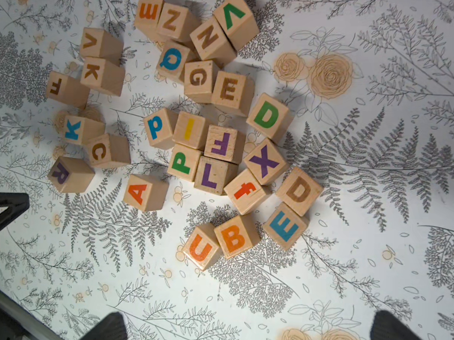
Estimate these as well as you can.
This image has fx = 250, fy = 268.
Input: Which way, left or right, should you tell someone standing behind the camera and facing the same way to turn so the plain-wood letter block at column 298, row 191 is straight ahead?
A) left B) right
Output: B) right
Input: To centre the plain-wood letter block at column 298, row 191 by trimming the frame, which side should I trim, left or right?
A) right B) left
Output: B) left
